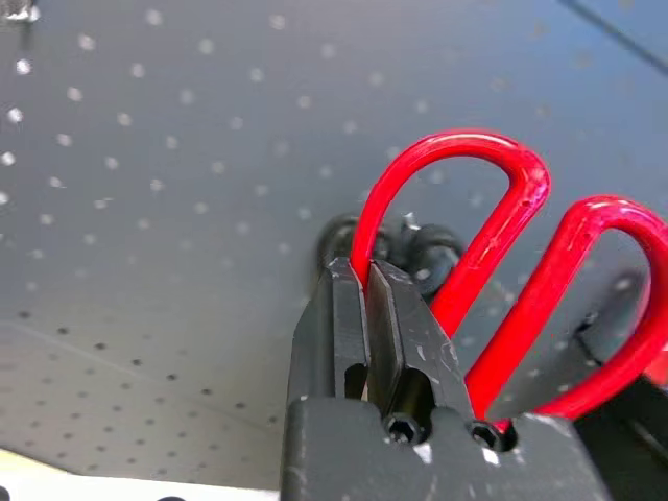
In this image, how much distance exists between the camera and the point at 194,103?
0.19 metres

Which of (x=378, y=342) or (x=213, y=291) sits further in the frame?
(x=213, y=291)

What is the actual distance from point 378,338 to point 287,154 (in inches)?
4.96

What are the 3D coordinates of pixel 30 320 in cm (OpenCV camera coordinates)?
(-18.4, 4.1, 25.3)

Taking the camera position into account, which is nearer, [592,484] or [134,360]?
[592,484]

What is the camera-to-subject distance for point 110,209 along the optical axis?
21.6 cm

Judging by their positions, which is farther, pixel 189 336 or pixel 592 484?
pixel 189 336

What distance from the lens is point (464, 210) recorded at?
0.20 m

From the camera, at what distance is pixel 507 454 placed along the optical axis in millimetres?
60

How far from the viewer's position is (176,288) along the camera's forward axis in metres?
0.24

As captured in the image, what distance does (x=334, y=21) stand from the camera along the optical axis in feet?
0.56

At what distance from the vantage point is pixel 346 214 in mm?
199

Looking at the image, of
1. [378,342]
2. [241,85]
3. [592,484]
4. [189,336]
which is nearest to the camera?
[592,484]

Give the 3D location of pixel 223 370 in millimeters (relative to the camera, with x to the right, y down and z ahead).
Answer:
(-68, 74, 263)

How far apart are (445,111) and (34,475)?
14.94 inches

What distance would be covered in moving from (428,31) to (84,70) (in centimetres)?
15.4

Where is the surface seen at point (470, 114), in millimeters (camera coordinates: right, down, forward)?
(63, -63, 185)

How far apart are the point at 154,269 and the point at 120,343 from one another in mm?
64

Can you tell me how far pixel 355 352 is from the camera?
81 millimetres

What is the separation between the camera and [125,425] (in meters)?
0.29

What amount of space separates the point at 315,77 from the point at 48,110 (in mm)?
128

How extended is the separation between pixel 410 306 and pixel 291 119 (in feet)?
0.41

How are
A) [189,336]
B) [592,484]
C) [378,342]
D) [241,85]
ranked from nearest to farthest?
1. [592,484]
2. [378,342]
3. [241,85]
4. [189,336]
